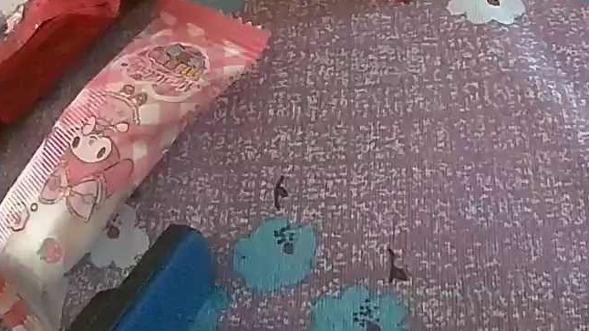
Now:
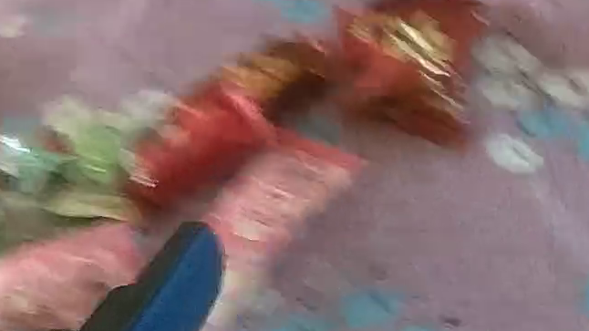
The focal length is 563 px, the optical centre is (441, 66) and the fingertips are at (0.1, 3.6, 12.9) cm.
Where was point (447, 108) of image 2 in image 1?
out of view
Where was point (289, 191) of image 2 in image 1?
[157, 84]
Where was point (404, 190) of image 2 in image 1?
[324, 64]
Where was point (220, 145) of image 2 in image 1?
[64, 24]
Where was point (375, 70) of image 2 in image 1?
out of view
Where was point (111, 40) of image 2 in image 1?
out of view
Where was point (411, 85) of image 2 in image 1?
out of view
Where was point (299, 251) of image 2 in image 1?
[170, 170]
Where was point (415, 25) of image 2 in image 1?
out of view
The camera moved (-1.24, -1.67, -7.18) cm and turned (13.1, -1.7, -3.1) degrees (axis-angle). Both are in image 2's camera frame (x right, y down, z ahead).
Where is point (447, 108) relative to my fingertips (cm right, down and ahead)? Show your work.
In image 1: out of view, so can't triangulate
Estimated depth: about 22.6 cm
Right of the camera = (x - centre x) * depth / focal length = (447 - 441) * 22.6 / 563 = 0.2 cm
Down from the camera = (y - centre y) * depth / focal length = (108 - 66) * 22.6 / 563 = 1.7 cm
Offset = (right, down, depth) - fingertips = (0.2, 1.7, 22.6) - (0.1, 3.6, 12.9) = (0.1, -1.9, 9.7) cm
Between the fingers? no
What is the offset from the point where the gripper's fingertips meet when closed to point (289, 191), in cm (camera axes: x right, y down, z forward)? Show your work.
In image 1: (157, 84)
Lens distortion: too large to triangulate
Estimated depth: about 20.1 cm
Right of the camera: about -5.7 cm
Down from the camera: about 4.6 cm
Offset = (right, down, depth) - fingertips = (-5.7, 4.6, 20.1) - (0.1, 3.6, 12.9) = (-5.8, 1.0, 7.2) cm
Between the fingers? no
